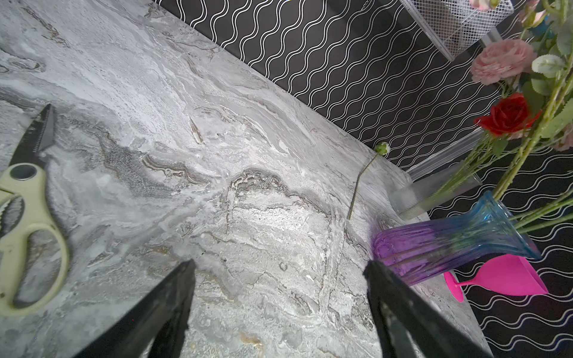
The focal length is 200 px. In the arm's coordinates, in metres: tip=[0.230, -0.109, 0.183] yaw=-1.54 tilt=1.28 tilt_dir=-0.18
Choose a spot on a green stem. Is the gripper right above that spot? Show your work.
Green stem: pixel (351, 204)
Spot straight below the gripper: (180, 329)
Offset right in the picture ≈ 0.314 m
Offset up in the picture ≈ 0.239 m
Picture right, in the arm's axes = (cos(yaw), sin(yaw)) = (cos(-1.54), sin(-1.54)) = (0.031, -1.000)
Picture up, in the arm's axes = (-sin(yaw), cos(yaw)) = (1.000, 0.031)
Move = offset right * picture right + offset up * picture up = 0.314 * (0.031, -1.000) + 0.239 * (1.000, 0.031) = (0.249, -0.307) m
New position = tip + move = (0.230, -0.109) + (0.249, -0.307) = (0.479, -0.416) m
Length of the move = sqrt(0.249^2 + (-0.307)^2) = 0.395 m
Lined up (within 0.02 m)? 0.395 >= 0.02, so no
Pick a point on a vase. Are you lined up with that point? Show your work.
Vase: pixel (424, 249)
Spot straight below the gripper: (180, 329)
Offset right in the picture ≈ 0.370 m
Offset up in the picture ≈ 0.119 m
Picture right, in the arm's axes = (cos(yaw), sin(yaw)) = (cos(-1.54), sin(-1.54)) = (0.031, -1.000)
Picture up, in the arm's axes = (-sin(yaw), cos(yaw)) = (1.000, 0.031)
Move = offset right * picture right + offset up * picture up = 0.370 * (0.031, -1.000) + 0.119 * (1.000, 0.031) = (0.130, -0.366) m
New position = tip + move = (0.230, -0.109) + (0.130, -0.366) = (0.360, -0.475) m
Length of the move = sqrt(0.130^2 + (-0.366)^2) = 0.388 m
Lined up (within 0.02 m)? 0.388 >= 0.02, so no
